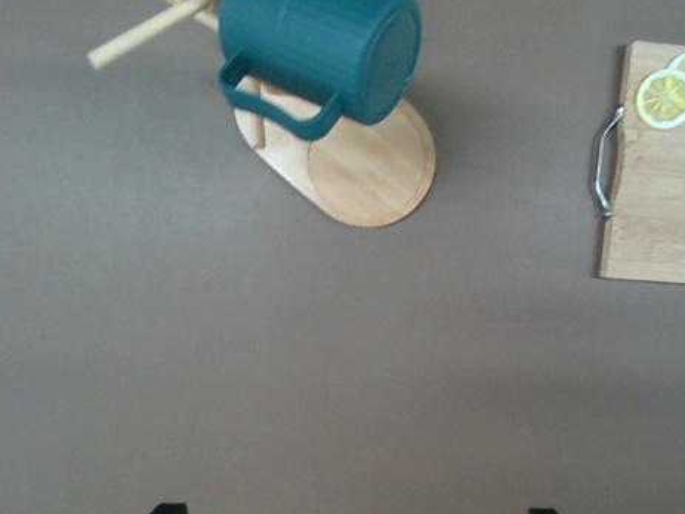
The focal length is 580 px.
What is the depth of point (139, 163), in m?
0.577
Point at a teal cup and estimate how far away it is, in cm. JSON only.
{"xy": [317, 28], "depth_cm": 31.4}
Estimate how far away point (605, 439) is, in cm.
64.9
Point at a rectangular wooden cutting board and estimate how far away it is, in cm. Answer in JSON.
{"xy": [675, 175], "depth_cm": 59.3}
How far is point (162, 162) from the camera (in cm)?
57.8
